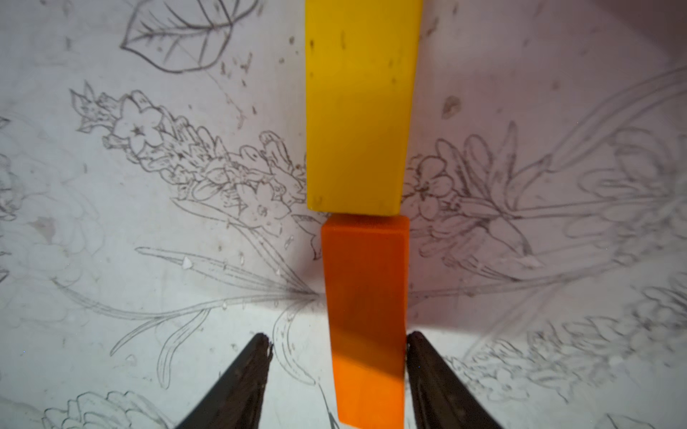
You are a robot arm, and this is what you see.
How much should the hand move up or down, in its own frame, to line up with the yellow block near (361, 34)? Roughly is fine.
up by 0.10 meters
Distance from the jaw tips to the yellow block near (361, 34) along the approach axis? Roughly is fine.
0.01 meters
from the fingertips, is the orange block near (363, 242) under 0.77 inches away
no
